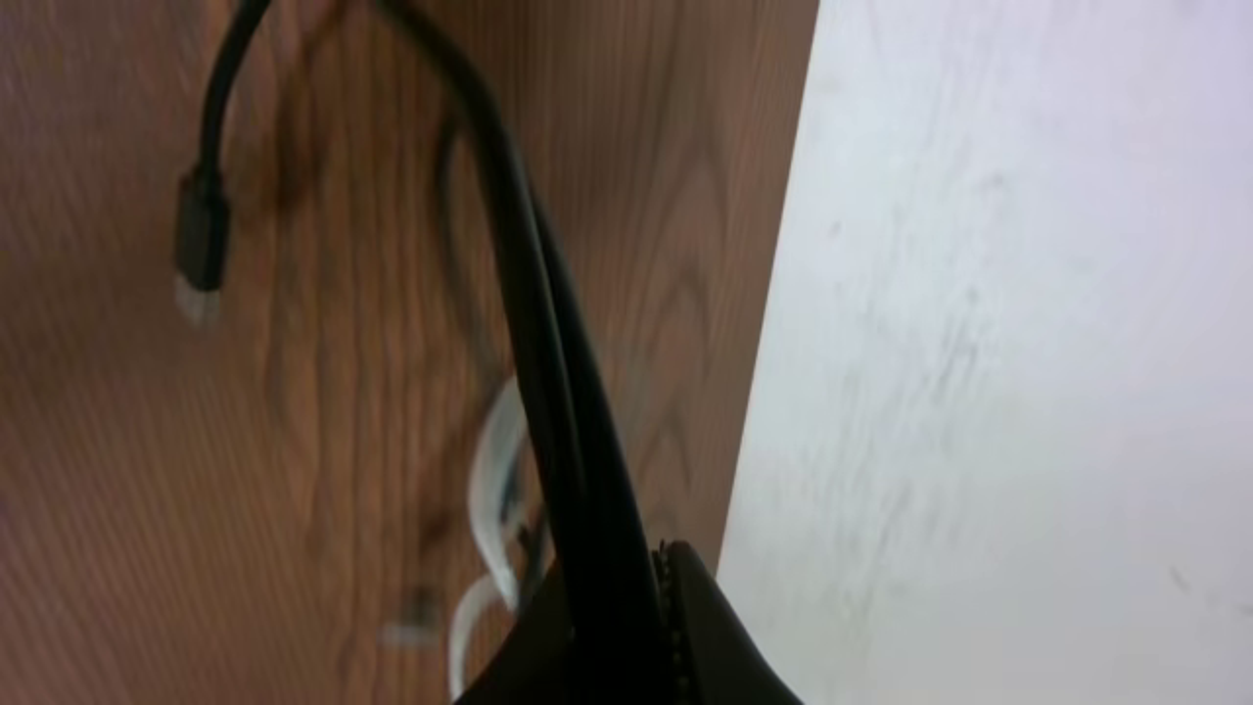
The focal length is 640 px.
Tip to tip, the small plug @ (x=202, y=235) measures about 5.5 cm.
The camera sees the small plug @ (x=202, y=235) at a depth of 21.7 cm.
